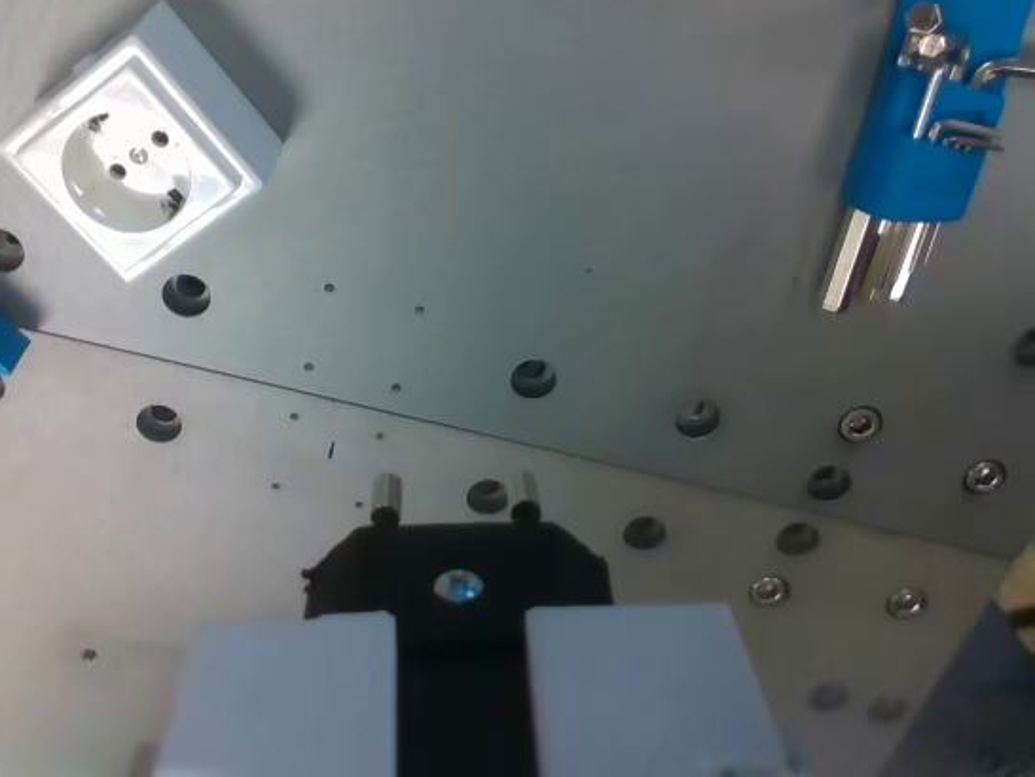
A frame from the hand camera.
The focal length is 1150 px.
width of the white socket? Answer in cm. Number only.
7.3
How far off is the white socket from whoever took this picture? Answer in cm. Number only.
38.2
